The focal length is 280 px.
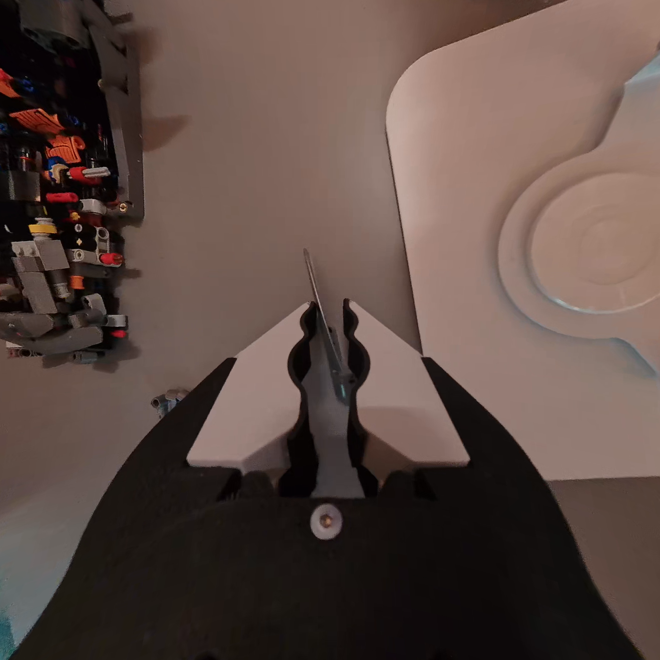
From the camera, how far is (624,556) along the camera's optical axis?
5.63 inches

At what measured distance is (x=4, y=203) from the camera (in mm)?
157

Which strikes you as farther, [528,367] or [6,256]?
[6,256]

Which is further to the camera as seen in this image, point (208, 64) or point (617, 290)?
point (208, 64)

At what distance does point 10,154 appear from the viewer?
162 mm

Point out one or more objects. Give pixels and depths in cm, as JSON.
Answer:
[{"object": "thin metal blade", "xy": [314, 282], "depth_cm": 16.4}]

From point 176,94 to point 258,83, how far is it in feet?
0.185

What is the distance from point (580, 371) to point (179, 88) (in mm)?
283

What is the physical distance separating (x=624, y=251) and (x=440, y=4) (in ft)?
0.500

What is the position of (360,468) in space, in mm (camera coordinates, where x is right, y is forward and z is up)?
(18, 168, -84)

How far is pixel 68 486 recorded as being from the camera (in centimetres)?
21.9

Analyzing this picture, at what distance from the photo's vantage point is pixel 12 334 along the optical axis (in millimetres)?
173

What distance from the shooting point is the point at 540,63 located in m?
0.132

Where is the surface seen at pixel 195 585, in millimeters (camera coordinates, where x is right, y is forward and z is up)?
(-20, 42, -39)

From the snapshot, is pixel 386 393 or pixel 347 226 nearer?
pixel 386 393

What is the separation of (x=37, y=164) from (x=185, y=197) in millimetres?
80

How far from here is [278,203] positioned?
168 millimetres

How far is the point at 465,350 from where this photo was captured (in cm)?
14.9
